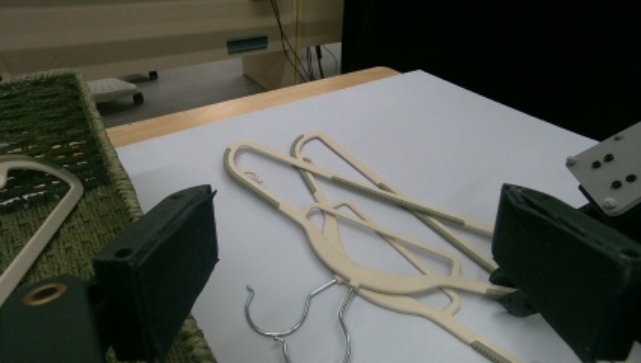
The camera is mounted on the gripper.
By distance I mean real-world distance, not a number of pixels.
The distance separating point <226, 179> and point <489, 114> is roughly 18.0 inches.
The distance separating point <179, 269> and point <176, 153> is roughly 14.3 inches.
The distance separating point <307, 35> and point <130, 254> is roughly 71.7 inches.
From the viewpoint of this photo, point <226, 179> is 14.7 inches away.
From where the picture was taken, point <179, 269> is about 3.0 inches away.
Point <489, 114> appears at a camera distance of 22.3 inches.
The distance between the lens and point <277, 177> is 15.1 inches.
